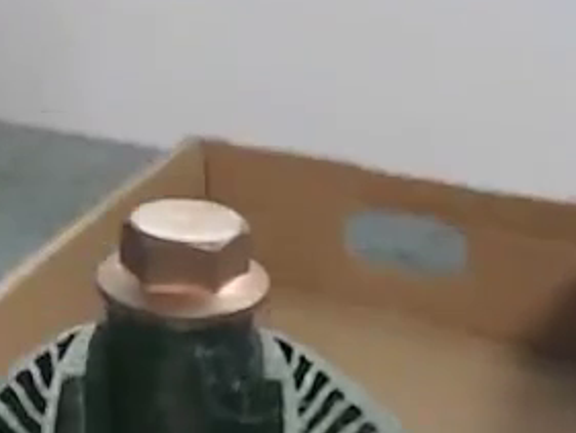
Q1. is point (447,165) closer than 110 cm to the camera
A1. Yes.

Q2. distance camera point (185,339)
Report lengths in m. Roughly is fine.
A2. Approximately 0.11 m.

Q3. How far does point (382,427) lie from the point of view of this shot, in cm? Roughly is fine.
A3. Approximately 11 cm.

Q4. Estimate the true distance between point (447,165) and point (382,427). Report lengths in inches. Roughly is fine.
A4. Approximately 16 in.

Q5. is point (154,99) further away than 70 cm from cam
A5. No.

